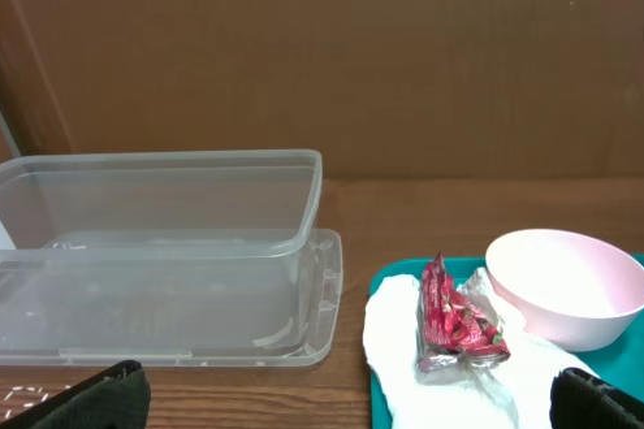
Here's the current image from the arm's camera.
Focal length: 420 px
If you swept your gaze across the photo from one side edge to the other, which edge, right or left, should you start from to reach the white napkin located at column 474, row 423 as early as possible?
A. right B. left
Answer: A
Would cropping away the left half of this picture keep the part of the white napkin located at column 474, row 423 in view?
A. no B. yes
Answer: B
